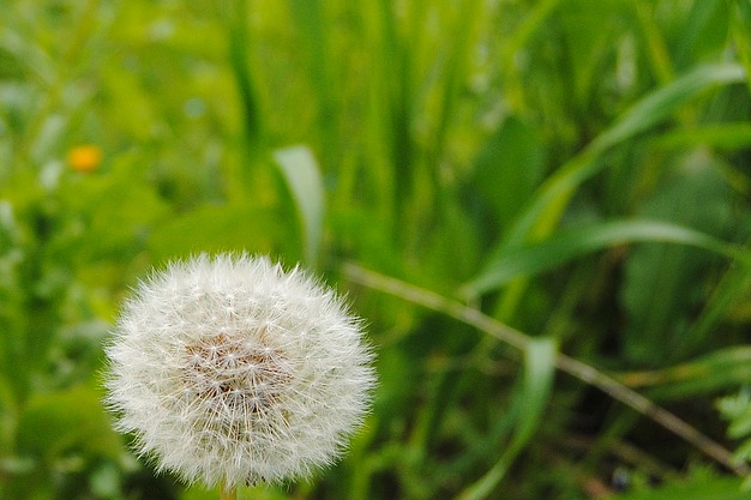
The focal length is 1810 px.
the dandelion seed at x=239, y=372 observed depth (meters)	0.306
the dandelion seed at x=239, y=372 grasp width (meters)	0.045
